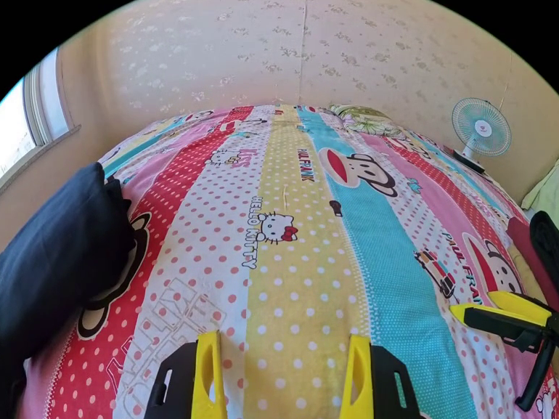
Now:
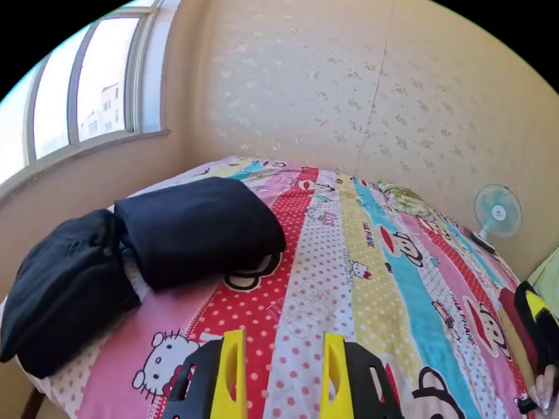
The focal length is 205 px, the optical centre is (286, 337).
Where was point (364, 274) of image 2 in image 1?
[283, 233]
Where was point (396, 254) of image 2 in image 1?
[352, 183]
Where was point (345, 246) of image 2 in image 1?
[257, 192]
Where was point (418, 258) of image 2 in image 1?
[388, 184]
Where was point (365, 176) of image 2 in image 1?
[313, 103]
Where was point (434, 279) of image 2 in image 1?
[417, 213]
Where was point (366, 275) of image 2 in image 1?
[288, 234]
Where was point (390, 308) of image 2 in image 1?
[330, 294]
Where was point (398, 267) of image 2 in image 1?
[355, 203]
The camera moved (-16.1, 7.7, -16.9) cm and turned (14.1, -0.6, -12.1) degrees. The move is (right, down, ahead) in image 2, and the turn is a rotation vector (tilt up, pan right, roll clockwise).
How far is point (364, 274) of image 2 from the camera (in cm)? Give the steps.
Same point in image 1: (283, 233)
Lens distortion: too large to triangulate
Depth ≈ 45.0 cm
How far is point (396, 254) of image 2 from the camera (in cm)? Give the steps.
Same point in image 1: (352, 183)
Lens distortion: too large to triangulate
Depth ≈ 57.5 cm
